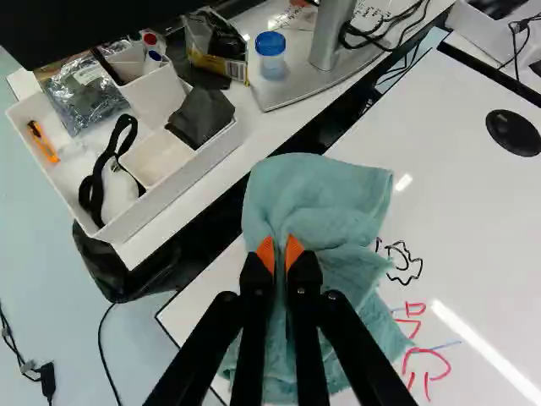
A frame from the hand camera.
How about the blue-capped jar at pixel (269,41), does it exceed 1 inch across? Yep
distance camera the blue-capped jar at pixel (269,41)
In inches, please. About 14.5 inches
